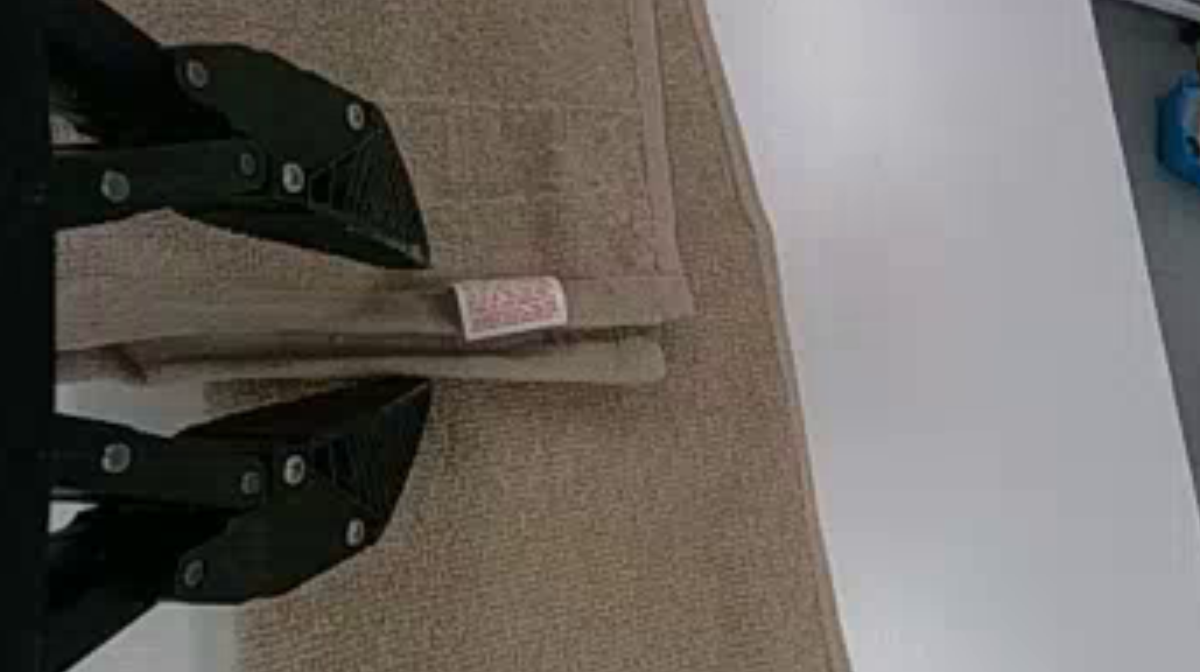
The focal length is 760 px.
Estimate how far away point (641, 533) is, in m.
0.230
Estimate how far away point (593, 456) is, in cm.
23.0
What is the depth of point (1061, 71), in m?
0.362
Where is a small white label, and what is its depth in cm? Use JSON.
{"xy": [512, 306], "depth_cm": 21.5}
